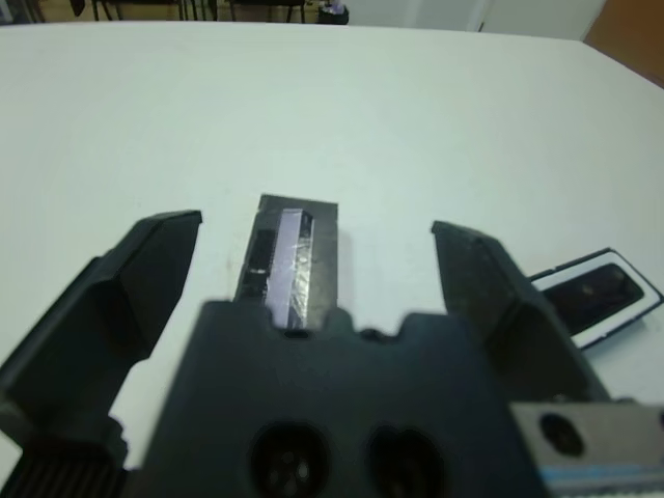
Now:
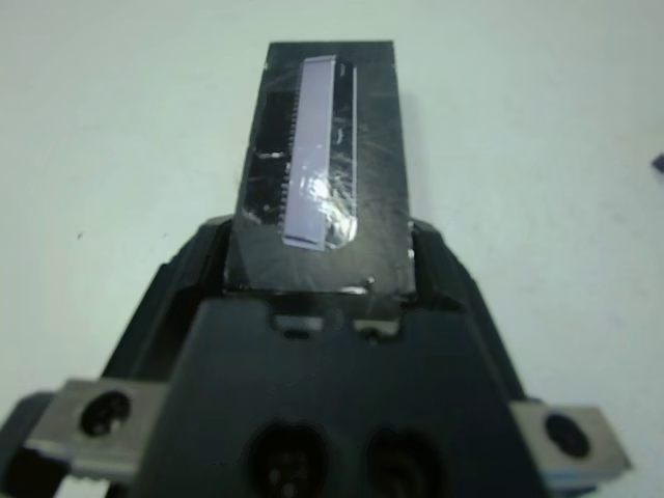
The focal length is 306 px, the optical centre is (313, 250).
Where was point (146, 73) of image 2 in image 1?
[180, 171]
